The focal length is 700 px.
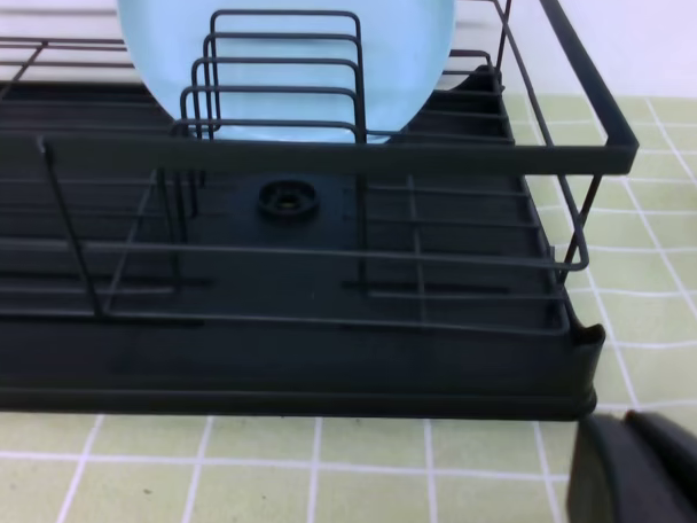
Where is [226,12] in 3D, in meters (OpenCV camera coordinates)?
(-0.069, -0.142, 0.403)

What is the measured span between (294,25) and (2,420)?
0.867 feet

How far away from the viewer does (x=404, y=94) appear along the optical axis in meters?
0.42

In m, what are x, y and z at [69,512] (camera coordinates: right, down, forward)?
(-0.106, 0.095, 0.262)

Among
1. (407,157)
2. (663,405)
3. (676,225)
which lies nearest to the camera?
(407,157)

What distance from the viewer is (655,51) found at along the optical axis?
0.56 m

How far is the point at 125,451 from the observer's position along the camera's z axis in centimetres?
28.5

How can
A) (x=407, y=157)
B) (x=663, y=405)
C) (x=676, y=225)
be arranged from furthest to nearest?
1. (x=676, y=225)
2. (x=663, y=405)
3. (x=407, y=157)

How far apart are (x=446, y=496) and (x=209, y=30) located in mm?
289

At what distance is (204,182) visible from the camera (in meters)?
0.43

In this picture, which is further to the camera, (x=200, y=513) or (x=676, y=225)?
(x=676, y=225)

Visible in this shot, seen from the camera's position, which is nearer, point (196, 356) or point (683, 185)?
point (196, 356)

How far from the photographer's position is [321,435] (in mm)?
298

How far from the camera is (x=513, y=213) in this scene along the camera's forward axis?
16.72 inches

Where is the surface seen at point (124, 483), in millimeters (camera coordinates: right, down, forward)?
(-88, 88, 273)

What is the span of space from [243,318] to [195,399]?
49 mm

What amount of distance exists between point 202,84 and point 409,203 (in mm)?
143

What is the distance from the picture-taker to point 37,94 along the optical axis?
497 mm

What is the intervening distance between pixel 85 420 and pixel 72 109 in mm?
268

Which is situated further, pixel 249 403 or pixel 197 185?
pixel 197 185

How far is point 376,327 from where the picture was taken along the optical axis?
0.34 m

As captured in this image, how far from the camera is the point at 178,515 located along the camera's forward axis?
0.26 metres

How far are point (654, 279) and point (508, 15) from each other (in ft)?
0.80
